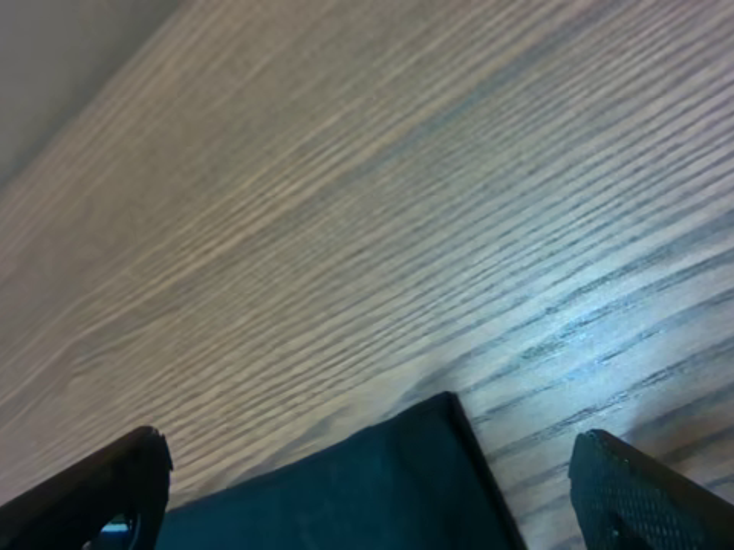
Input: For the log: distance between the surface at (552,367) and the surface at (494,342), in cm?
Output: The distance is about 2.0 centimetres.
Input: Guess how far the surface at (701,66) is from the lens. (in cm)
Output: 15.0 centimetres.
Input: Which is at a greater distance from the camera, the surface at (207,512) or the surface at (494,342)?
Output: the surface at (207,512)
Input: Give me the range from the camera to the surface at (552,367). (in cm)
Output: It's 15.5 centimetres away.
